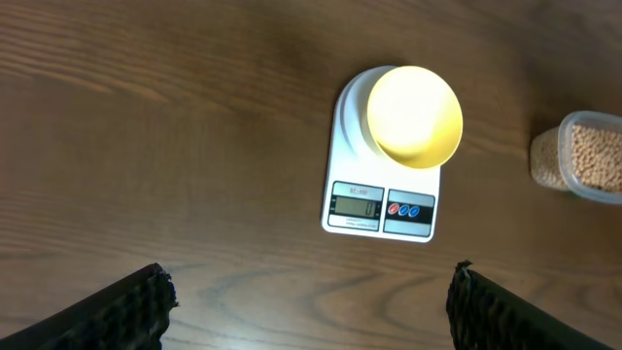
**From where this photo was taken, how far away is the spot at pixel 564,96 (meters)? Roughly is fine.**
I'd estimate 0.52 meters.

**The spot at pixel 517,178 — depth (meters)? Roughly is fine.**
Roughly 0.48 meters.

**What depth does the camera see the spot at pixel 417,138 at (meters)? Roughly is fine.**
It's roughly 0.40 meters from the lens.

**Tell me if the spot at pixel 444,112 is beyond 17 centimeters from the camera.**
Yep.

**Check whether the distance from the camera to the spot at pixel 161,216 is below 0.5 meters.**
Yep.

